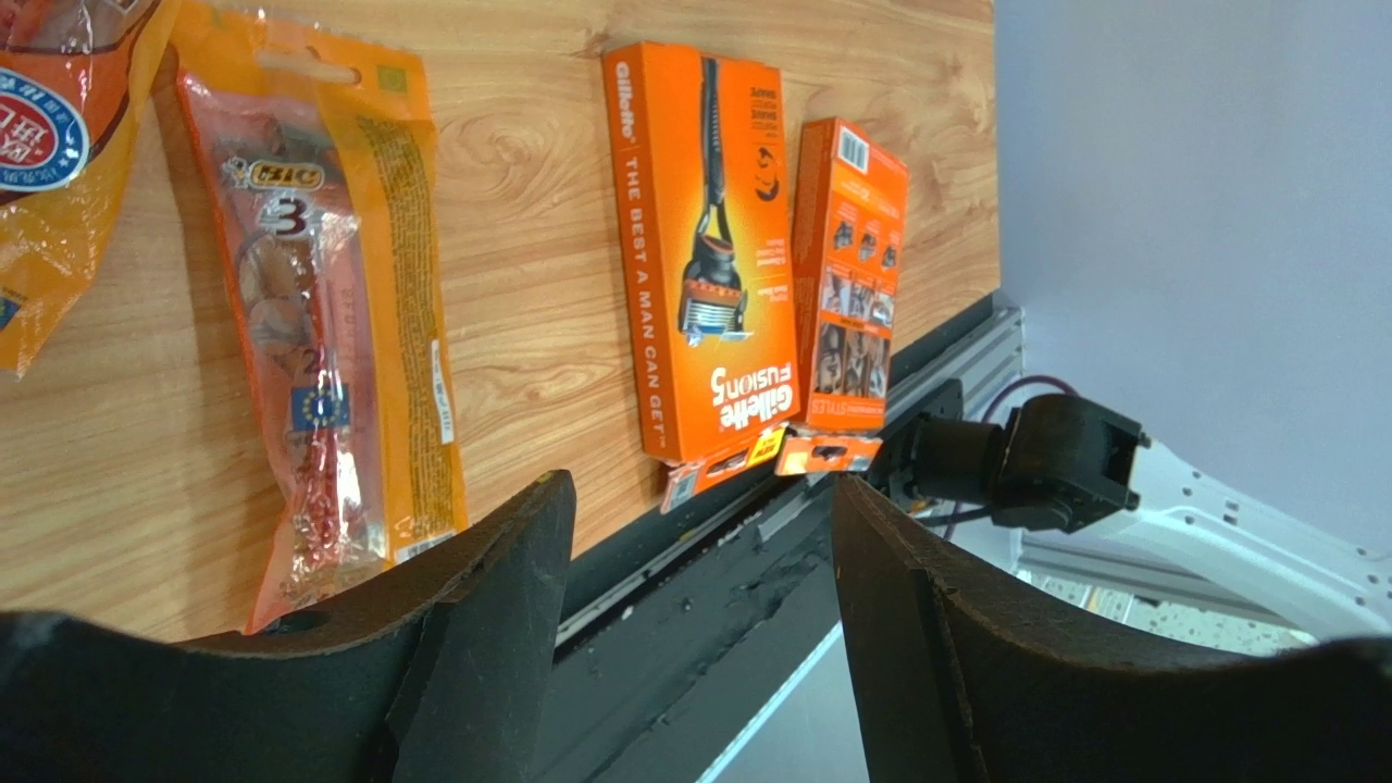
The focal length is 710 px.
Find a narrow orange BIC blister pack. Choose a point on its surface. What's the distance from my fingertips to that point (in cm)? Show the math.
Where the fingertips would meet: at (702, 488), depth: about 14.9 cm
Narrow orange BIC blister pack: at (307, 104), depth: about 19.9 cm
Ahead = object depth - fingertip depth = 19.9 - 14.9 = 5.0 cm
Right of the fingertips: about -11.3 cm
Down from the fingertips: about -10.3 cm
Straight-line distance = sqrt(ahead^2 + right^2 + down^2) = sqrt(5.0^2 + (-11.3)^2 + (-10.3)^2) = 16.1 cm
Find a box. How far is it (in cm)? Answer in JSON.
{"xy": [693, 101], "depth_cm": 30.1}
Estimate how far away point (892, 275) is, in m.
0.461
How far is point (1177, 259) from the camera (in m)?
0.663
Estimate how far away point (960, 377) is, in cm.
63.8
